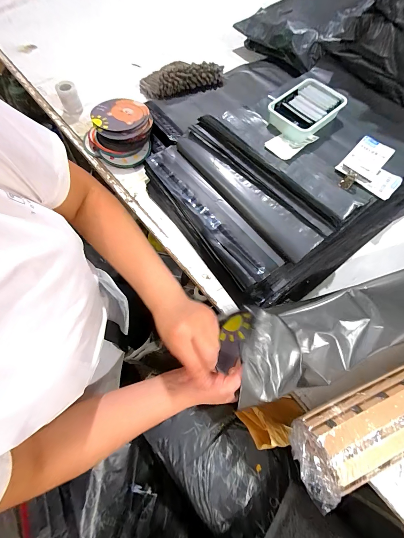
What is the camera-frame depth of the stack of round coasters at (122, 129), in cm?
66.8
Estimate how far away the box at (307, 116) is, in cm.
64.6
